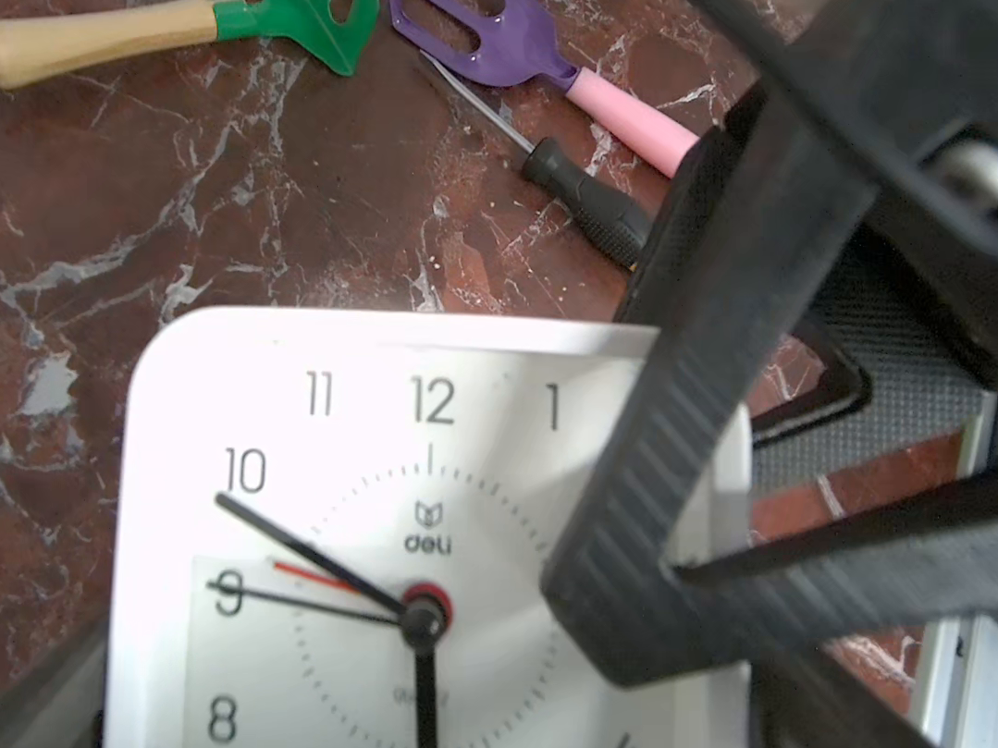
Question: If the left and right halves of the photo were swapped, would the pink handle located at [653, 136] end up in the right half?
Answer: No

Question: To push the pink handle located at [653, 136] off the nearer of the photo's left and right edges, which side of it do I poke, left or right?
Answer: Left

